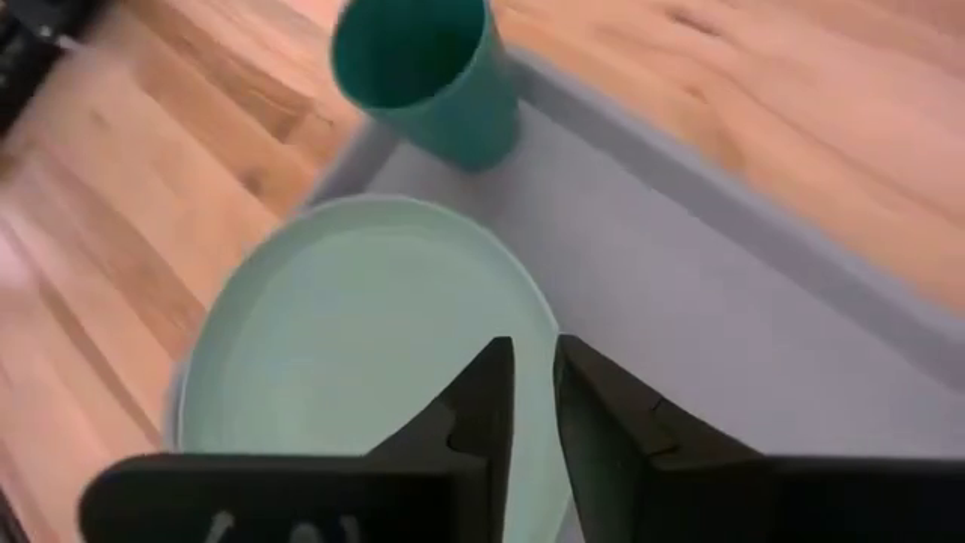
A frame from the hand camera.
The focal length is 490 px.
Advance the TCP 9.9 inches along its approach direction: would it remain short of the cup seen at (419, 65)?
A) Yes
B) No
B

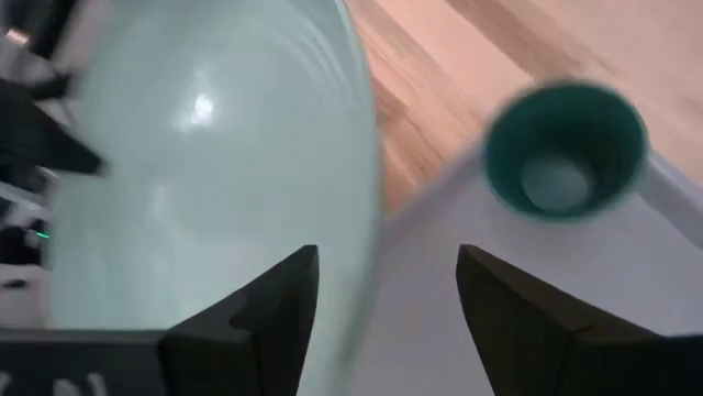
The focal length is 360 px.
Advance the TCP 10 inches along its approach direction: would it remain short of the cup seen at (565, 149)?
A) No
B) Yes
A

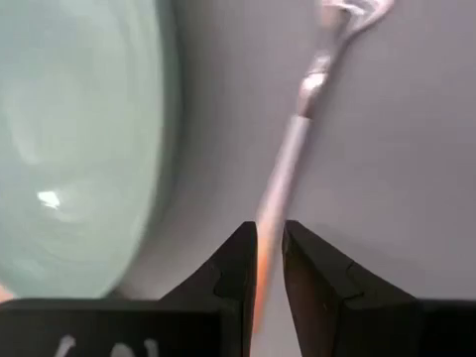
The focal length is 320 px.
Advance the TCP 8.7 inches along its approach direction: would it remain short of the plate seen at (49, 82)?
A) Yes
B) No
B

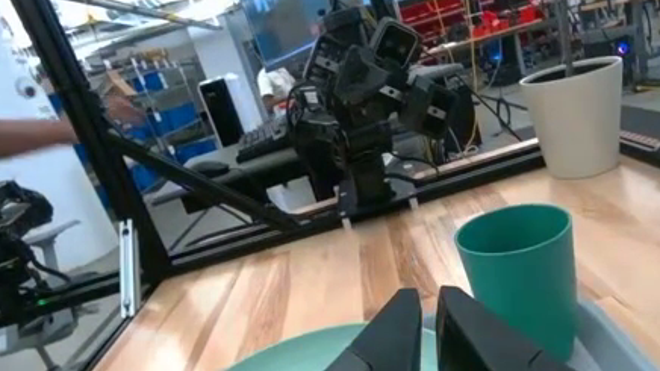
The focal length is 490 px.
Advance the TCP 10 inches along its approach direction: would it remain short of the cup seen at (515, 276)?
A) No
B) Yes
A

